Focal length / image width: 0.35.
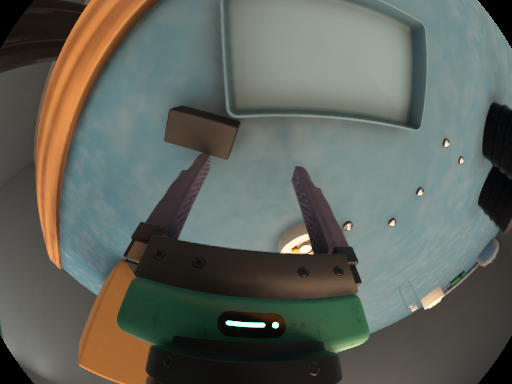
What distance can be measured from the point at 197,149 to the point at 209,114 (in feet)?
0.120

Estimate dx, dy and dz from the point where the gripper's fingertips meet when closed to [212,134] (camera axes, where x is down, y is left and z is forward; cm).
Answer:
(-2.8, 3.6, -1.6)

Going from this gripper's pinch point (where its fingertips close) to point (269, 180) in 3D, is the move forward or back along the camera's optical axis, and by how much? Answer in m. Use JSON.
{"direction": "forward", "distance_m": 0.044}

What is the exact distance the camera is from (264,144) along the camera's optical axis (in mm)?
186

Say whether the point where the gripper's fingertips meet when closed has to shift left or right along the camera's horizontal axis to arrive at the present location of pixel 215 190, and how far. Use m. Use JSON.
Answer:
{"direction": "left", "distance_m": 0.047}

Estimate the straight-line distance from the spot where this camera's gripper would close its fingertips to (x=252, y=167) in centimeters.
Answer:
3.5

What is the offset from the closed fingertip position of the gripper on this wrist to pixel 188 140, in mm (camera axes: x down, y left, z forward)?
(-25, 60, -14)

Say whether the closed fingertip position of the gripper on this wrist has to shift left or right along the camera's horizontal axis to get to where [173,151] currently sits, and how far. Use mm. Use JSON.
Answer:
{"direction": "left", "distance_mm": 94}

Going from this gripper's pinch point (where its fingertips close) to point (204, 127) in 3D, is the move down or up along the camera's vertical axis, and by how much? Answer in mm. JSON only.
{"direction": "up", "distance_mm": 34}

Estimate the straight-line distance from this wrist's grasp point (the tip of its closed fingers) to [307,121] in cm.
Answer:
7.7

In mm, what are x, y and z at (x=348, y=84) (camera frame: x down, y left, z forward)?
(-111, -96, 142)

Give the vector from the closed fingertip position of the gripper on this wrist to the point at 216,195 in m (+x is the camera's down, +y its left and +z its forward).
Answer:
(0.028, 0.047, 0.056)

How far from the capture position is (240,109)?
6.34 inches

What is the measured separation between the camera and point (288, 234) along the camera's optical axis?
251 millimetres

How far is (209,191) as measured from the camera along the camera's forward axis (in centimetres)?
21.9

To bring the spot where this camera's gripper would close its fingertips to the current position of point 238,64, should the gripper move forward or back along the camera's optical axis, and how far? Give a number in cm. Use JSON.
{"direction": "back", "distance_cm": 3.0}

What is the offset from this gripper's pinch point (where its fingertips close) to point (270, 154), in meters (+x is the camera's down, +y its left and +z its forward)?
(-0.018, -0.020, 0.026)

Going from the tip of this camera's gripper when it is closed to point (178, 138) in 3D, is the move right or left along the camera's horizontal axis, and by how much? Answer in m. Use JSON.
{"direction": "left", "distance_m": 0.070}

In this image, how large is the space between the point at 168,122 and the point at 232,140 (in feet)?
0.210

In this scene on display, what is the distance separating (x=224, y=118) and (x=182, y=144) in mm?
48
